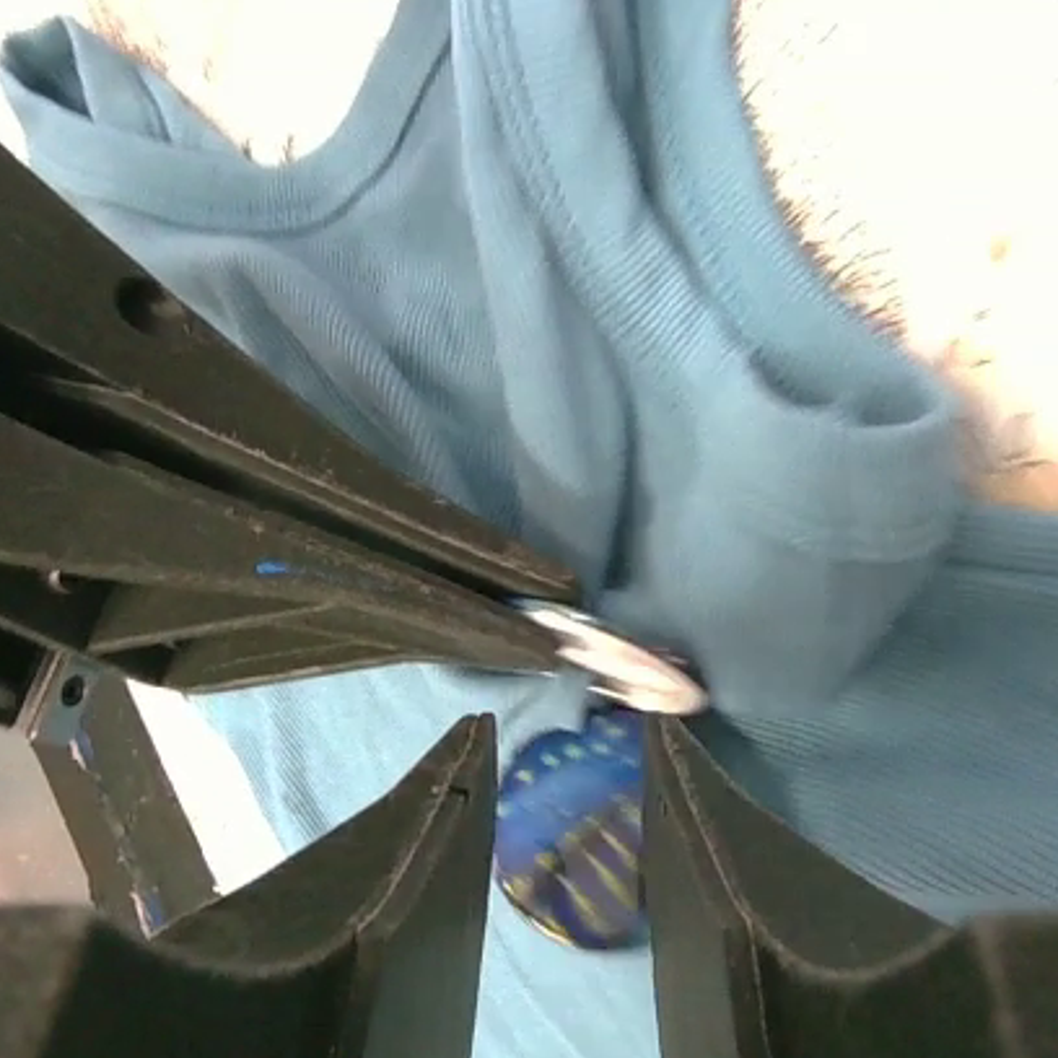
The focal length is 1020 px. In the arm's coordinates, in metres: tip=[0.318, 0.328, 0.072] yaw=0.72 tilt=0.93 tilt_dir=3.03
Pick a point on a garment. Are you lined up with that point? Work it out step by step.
Garment: pixel (532, 281)
Where the gripper would land if lowered straight down: (680, 692)
Error right in the image ≈ -0.036 m
Error up in the image ≈ 0.067 m
Image right, in the arm's axes = (cos(yaw), sin(yaw)) = (cos(0.72), sin(0.72)) = (0.752, 0.659)
Image up, in the arm's axes = (-sin(yaw), cos(yaw)) = (-0.659, 0.752)
Move = error right × image right + error up × image up = -0.036 × (0.752, 0.659) + 0.067 × (-0.659, 0.752) = (-0.071, 0.027) m
New position = tip + move = (0.318, 0.328) + (-0.071, 0.027) = (0.247, 0.355) m
Length of the move = √((-0.071)² + 0.027²) = 0.076 m
Lined up (within 0.02 m)? 0.076 ≥ 0.02, so no
